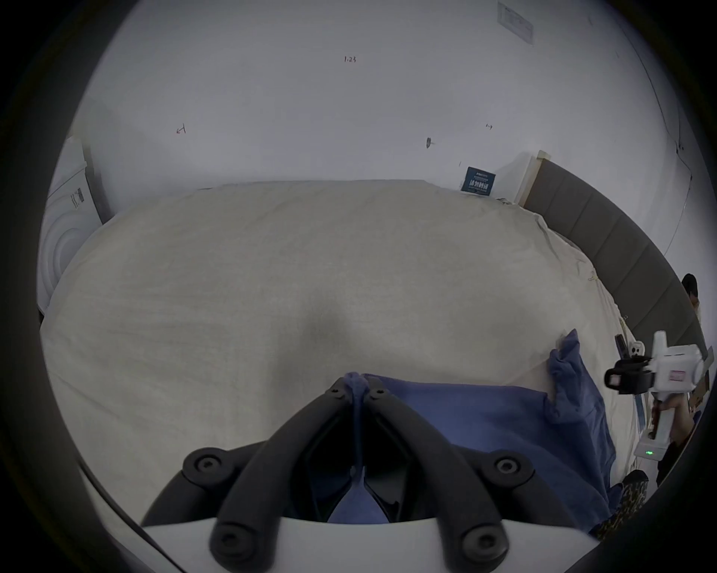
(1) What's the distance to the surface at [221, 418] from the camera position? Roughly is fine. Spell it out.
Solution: Seventeen centimetres.
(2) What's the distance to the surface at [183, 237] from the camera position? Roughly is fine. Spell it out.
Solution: Thirty-eight centimetres.
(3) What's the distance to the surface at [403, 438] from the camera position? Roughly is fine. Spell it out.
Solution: Six centimetres.
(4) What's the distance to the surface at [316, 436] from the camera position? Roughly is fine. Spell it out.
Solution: Six centimetres.
